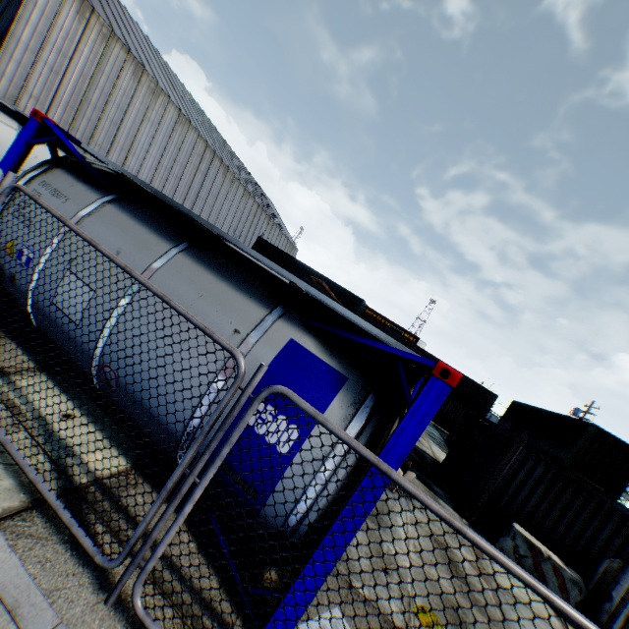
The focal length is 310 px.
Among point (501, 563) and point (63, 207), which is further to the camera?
point (63, 207)

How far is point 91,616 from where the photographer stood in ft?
7.60

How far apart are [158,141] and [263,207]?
21.1m

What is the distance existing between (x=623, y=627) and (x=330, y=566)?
915 cm

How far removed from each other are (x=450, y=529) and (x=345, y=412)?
7.65 meters

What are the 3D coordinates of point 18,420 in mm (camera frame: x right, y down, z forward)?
(-3248, 1158, 3447)

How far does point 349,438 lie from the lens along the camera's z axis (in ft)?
7.16

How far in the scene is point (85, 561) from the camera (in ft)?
8.55

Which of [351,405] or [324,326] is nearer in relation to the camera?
[351,405]

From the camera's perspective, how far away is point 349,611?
3775 mm

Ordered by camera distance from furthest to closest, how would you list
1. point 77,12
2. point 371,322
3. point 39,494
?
point 77,12
point 371,322
point 39,494

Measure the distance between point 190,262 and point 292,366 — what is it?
1.88 m

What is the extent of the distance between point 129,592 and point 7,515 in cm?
118

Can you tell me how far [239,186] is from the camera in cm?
3984

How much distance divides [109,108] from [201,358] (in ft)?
95.1

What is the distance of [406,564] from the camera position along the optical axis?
544 centimetres

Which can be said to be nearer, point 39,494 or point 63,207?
point 39,494

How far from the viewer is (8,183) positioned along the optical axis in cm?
353

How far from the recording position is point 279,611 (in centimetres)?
282

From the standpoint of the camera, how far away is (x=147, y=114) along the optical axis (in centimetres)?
2616

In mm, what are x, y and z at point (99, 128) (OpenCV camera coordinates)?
(-15833, -13731, 23188)

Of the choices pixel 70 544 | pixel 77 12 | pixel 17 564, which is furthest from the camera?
pixel 77 12

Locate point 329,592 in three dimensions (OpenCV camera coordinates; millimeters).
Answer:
(187, 3416, 3869)
